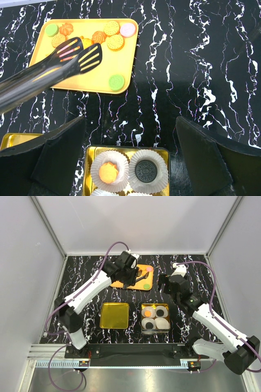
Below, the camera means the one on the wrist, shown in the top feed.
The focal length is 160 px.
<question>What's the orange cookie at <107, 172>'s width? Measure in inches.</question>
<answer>Approximately 1.6 inches.</answer>
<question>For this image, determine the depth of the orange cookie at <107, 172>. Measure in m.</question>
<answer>0.340 meters.</answer>
